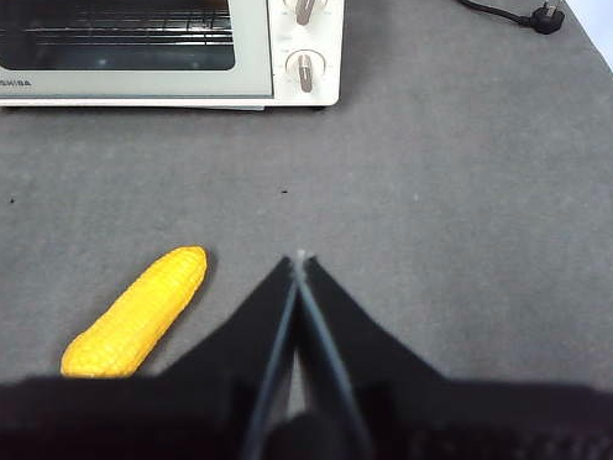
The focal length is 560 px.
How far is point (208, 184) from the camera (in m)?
0.52
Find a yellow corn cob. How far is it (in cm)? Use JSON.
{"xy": [110, 349], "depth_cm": 37.8}
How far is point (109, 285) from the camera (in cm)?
45.5
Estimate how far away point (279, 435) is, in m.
0.10
